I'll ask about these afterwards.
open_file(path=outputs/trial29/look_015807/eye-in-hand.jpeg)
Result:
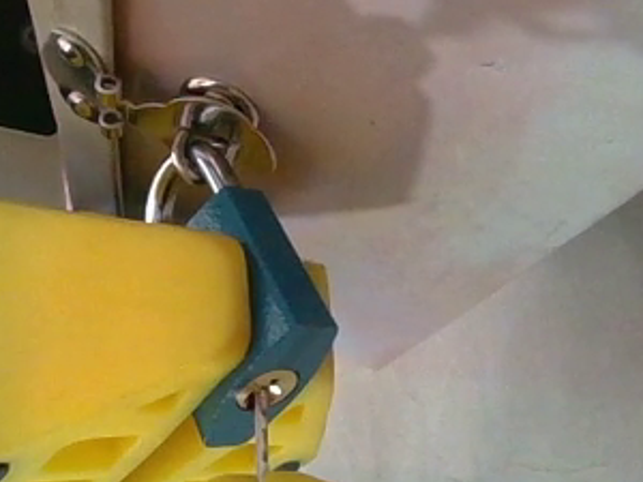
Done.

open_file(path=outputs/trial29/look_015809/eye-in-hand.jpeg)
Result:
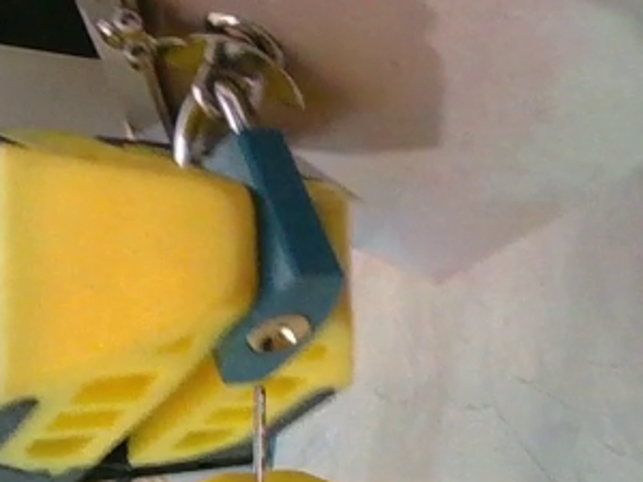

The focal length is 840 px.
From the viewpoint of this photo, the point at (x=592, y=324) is 263 millimeters away.
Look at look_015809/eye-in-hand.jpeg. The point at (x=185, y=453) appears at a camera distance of 146 millimeters.
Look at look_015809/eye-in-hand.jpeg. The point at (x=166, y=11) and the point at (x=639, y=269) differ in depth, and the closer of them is the point at (x=166, y=11).
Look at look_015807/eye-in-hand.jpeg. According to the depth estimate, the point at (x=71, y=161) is 138 millimeters from the camera.
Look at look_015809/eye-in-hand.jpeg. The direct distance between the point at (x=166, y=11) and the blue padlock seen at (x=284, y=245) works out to 41 millimeters.
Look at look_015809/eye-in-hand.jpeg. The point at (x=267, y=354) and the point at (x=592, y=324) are 175 millimeters apart.
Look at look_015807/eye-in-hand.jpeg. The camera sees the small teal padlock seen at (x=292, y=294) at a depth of 100 millimeters.
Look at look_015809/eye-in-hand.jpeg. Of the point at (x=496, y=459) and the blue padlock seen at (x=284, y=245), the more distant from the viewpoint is the point at (x=496, y=459).
